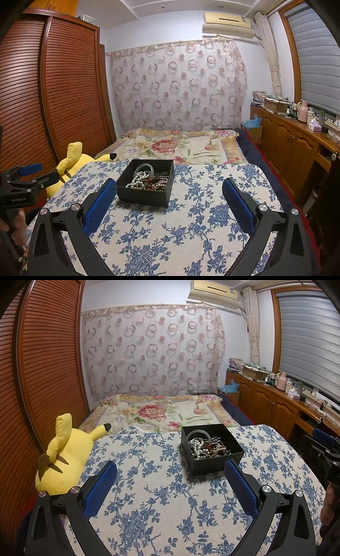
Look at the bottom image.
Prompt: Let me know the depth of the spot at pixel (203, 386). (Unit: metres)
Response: 2.247 m.

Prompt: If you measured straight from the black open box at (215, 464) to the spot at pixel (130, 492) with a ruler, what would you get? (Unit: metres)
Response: 0.194 m.

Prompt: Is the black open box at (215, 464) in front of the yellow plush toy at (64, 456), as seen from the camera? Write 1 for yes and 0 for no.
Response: 1

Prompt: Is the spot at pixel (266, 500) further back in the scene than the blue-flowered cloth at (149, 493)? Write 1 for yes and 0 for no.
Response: 0

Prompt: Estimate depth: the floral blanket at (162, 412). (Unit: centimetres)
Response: 119.5 cm.

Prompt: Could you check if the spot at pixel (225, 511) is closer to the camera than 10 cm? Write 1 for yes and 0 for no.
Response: 0

